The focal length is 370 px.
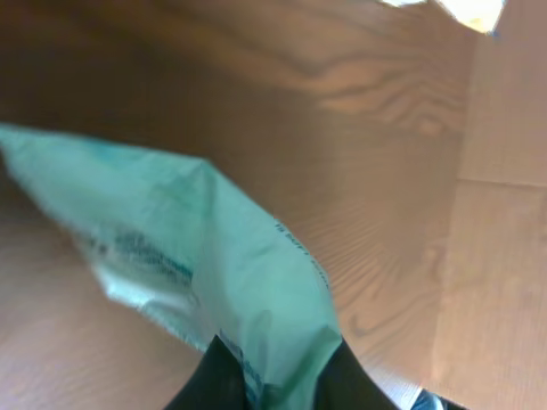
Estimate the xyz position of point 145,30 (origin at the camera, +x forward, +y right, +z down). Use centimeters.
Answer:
(14.1, -4.9, -6.8)

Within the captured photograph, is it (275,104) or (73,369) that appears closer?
(73,369)

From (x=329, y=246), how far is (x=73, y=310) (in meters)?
0.193

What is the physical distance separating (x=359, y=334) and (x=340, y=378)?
1.044 ft

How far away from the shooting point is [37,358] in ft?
0.407

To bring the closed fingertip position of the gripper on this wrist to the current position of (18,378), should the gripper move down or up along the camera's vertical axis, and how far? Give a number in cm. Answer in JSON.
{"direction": "down", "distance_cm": 2.3}

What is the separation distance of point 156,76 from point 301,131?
109mm

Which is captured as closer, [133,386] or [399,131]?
[133,386]

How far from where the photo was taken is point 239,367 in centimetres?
6.5

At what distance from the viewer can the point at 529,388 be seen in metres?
0.573

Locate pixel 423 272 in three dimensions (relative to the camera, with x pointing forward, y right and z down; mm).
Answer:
(517, 209, 95)

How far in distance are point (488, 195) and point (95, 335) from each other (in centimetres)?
59.2

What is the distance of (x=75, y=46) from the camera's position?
0.399ft

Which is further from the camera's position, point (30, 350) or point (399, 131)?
point (399, 131)

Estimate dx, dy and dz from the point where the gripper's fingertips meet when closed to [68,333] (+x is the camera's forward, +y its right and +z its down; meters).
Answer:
(0.037, -0.073, 0.012)

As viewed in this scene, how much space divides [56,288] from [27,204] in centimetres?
3.1

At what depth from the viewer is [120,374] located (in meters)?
0.151

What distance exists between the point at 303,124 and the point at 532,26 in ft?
1.614

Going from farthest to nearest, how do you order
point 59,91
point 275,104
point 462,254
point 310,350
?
point 462,254
point 275,104
point 59,91
point 310,350

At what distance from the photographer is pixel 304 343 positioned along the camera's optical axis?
0.239 feet

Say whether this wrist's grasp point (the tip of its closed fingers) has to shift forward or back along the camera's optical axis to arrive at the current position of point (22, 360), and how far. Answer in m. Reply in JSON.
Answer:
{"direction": "forward", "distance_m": 0.025}

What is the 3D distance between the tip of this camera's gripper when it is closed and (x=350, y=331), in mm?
264

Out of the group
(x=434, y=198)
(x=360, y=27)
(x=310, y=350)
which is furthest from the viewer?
(x=434, y=198)

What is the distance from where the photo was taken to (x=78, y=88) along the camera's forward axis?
0.406 ft

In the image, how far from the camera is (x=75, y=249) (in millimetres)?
131

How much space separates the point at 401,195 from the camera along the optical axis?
406mm

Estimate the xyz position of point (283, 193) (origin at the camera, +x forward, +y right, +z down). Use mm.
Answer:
(227, 6, -7)
